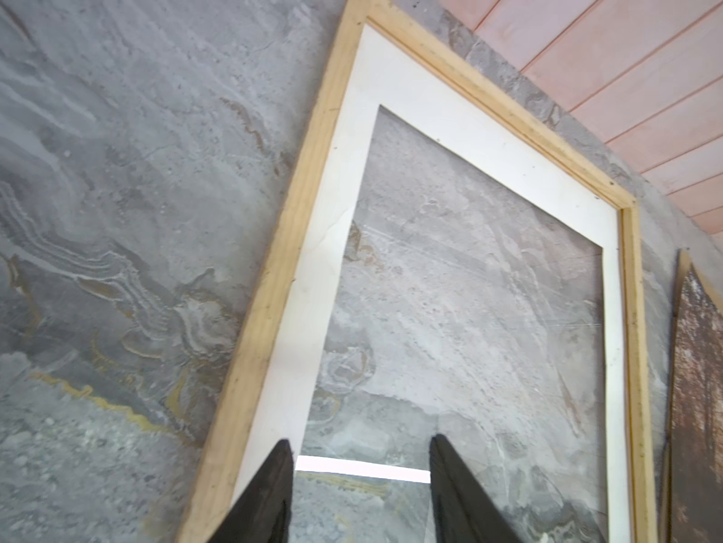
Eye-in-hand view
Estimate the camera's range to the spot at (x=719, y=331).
About 395 mm
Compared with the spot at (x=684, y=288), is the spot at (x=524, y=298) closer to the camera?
Yes
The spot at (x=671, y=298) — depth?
About 361 mm
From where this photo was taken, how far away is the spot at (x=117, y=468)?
About 119 mm
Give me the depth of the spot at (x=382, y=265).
About 191 mm
